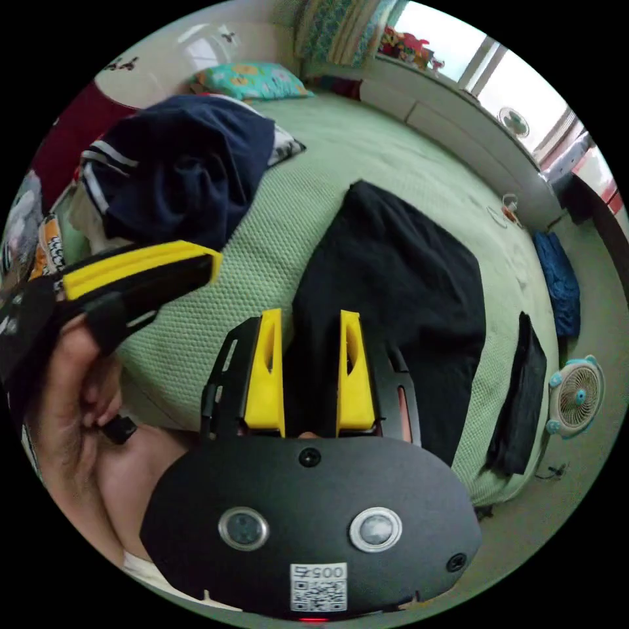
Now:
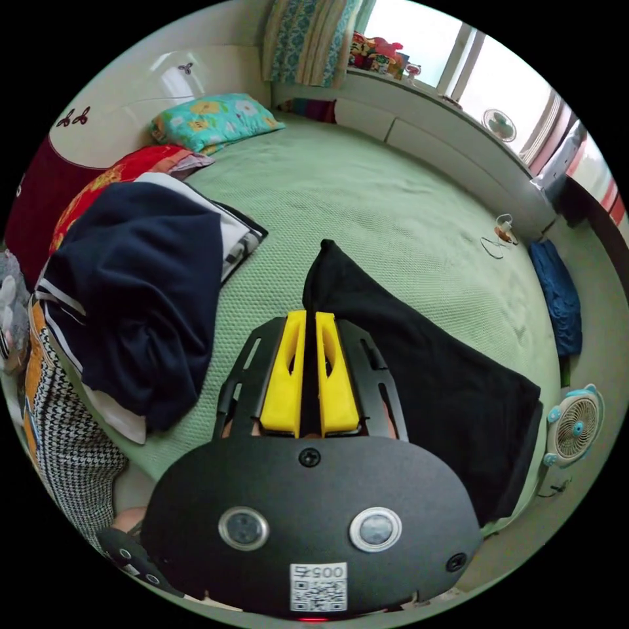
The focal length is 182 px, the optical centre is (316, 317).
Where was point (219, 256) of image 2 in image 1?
[271, 144]
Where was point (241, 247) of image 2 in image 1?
[288, 146]
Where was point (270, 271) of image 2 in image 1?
[309, 169]
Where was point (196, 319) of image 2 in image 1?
[245, 175]
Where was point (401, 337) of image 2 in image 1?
[421, 229]
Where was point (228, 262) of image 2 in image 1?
[277, 152]
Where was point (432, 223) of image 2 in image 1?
[443, 181]
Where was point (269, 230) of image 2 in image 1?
[307, 149]
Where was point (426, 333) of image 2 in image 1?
[442, 235]
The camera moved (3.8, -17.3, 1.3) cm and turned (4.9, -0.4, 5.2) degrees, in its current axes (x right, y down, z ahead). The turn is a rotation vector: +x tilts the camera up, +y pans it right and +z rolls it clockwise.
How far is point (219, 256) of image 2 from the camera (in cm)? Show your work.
Match in image 1: (271, 144)
Lens distortion: too large to triangulate
Estimated depth ≈ 22.9 cm
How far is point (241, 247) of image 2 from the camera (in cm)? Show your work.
Match in image 1: (288, 146)
Lens distortion: too large to triangulate
Estimated depth ≈ 25.4 cm
